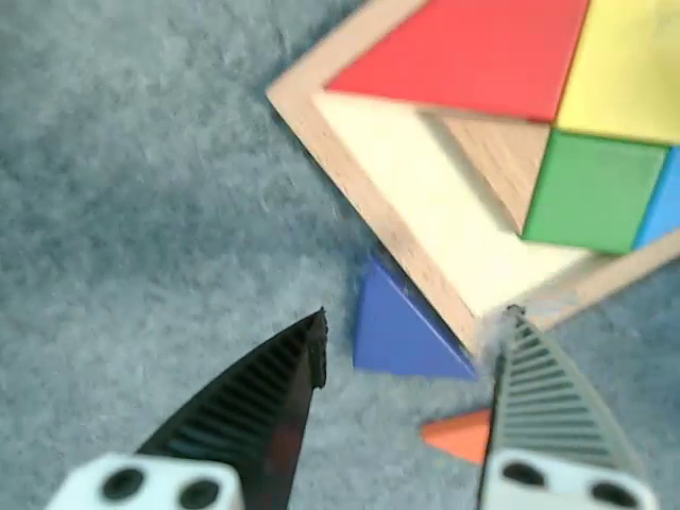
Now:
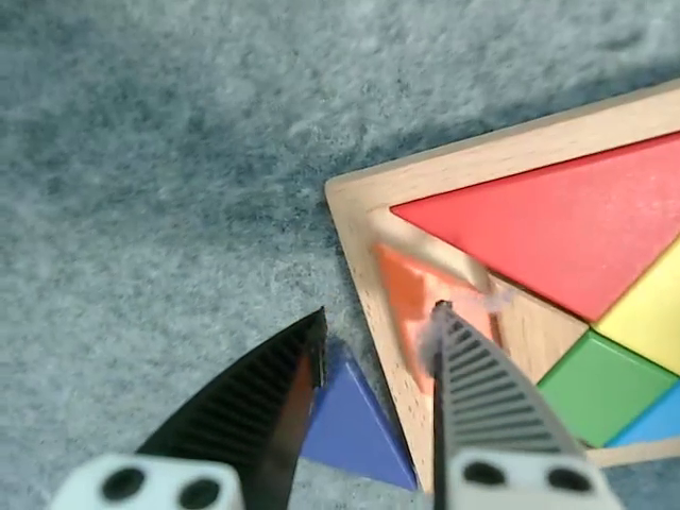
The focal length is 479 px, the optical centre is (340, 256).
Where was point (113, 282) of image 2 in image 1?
[143, 256]
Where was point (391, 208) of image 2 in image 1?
[325, 88]
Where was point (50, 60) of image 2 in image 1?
[36, 84]
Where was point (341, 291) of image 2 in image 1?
[325, 192]
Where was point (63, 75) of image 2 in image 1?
[49, 92]
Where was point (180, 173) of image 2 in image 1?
[158, 137]
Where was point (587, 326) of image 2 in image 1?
[548, 127]
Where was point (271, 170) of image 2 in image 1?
[225, 104]
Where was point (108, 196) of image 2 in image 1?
[113, 179]
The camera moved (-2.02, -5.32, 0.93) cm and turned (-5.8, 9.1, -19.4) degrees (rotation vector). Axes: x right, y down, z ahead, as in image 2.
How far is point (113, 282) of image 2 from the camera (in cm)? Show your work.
Same point in image 1: (143, 256)
Lens distortion: small
With the camera's turn undone = (143, 256) rotated by (5.8, -9.1, 19.4) degrees = (66, 121)
Disparity in y = 121 - 282 = -161 px
Pixels from centre = 121 - 256 = -135 px
Depth = (focal length * move down - pixels from centre * move ahead) / disparity = (479 * (-5.32) - (-135) * 0.93) / (-161) = (-2548.28 - (-125.55)) / (-161) = -2422.73 / (-161) = 15.0 cm
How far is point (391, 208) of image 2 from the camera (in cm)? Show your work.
Same point in image 1: (325, 88)
Lens distortion: small
With the camera's turn undone = (325, 88) rotated by (5.8, -9.1, 19.4) degrees = (316, 22)
Disparity in y = 22 - 208 = -186 px
Pixels from centre = 22 - 256 = -234 px
Depth = (focal length * move down - pixels from centre * move ahead) / disparity = (479 * (-5.32) - (-234) * 0.93) / (-186) = (-2548.28 - (-217.62)) / (-186) = -2330.66 / (-186) = 12.5 cm
